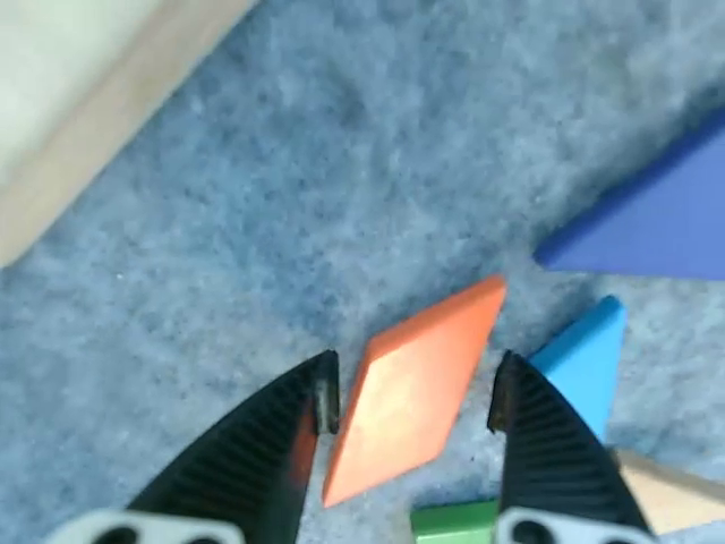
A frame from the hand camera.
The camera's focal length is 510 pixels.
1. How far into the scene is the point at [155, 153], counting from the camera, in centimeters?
10.9 centimeters
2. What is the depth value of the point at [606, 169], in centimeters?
11.2 centimeters
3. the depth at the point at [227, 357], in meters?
0.127 meters
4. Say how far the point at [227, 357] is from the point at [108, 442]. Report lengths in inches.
1.7 inches
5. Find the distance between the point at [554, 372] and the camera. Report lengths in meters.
0.119 meters
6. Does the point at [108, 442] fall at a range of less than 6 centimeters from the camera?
no
